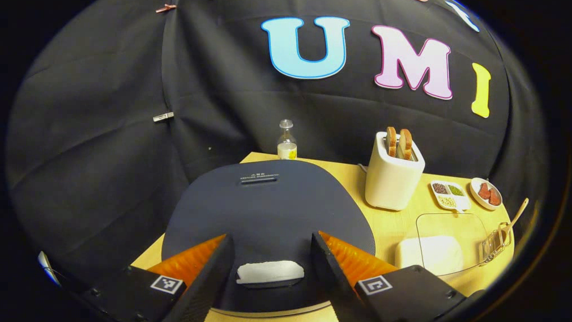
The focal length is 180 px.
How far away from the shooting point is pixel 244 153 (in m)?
0.80

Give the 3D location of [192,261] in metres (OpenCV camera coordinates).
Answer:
(-0.063, 0.079, 0.094)

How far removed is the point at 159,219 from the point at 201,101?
0.71 metres

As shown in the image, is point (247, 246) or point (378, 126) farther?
point (378, 126)

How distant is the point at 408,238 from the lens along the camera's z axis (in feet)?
0.99

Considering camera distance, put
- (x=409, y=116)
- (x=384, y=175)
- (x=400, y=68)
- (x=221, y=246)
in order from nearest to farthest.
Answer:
(x=221, y=246) < (x=384, y=175) < (x=400, y=68) < (x=409, y=116)

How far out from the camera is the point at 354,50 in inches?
19.21

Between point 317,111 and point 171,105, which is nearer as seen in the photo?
point 317,111

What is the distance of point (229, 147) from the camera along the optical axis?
2.609 feet

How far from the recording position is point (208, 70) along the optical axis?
62.2cm

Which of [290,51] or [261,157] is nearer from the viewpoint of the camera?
[290,51]

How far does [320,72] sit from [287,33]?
8.51 inches

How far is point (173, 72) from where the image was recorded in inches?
24.82

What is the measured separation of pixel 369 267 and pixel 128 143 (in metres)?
0.86

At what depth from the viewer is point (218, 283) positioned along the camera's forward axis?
9.2 centimetres

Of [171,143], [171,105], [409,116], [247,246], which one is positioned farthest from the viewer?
[171,143]

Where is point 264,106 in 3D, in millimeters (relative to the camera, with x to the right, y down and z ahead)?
(-81, -237, 659)

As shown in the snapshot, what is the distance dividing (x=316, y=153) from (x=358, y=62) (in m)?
0.43

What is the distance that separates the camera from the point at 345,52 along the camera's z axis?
501 millimetres

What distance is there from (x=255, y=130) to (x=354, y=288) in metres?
0.70

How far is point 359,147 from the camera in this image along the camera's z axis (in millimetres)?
651

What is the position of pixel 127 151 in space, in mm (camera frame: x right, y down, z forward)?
(-663, -50, 541)

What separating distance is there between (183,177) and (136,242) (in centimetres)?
49.0
